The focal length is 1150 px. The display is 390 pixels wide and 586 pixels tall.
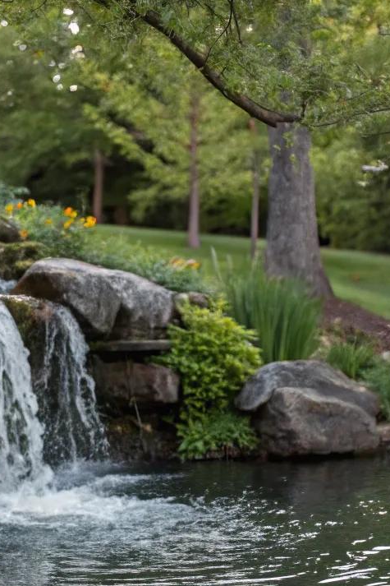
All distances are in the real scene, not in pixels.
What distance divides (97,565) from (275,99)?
292 cm

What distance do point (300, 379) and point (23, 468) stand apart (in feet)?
11.4

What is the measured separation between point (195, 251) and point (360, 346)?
10650 mm

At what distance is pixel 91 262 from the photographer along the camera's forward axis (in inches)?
538

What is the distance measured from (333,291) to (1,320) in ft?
40.3

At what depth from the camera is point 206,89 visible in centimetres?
2026

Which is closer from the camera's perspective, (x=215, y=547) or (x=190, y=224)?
(x=215, y=547)

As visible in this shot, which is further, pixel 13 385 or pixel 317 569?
pixel 13 385

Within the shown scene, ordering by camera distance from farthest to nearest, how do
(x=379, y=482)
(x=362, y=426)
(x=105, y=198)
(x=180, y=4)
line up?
1. (x=105, y=198)
2. (x=362, y=426)
3. (x=379, y=482)
4. (x=180, y=4)

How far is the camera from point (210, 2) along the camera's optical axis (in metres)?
6.00

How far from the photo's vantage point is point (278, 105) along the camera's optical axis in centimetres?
619

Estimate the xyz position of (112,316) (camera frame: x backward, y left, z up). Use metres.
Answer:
(-11.74, 0.85, -0.24)

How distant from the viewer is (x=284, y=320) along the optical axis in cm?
1327

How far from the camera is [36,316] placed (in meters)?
10.8

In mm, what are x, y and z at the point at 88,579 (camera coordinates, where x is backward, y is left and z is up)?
(-6497, 612, -1648)

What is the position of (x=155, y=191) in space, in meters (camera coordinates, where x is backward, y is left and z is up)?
(-26.65, 0.91, 2.29)

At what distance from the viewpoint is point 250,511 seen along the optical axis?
8559 millimetres

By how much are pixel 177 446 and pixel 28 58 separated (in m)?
18.0

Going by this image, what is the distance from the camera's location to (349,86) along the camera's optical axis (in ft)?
20.4

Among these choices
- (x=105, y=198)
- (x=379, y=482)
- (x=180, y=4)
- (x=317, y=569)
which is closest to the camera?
(x=180, y=4)

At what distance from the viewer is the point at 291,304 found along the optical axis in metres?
13.3

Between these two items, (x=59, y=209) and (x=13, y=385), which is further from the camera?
(x=59, y=209)

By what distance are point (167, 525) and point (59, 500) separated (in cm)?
147
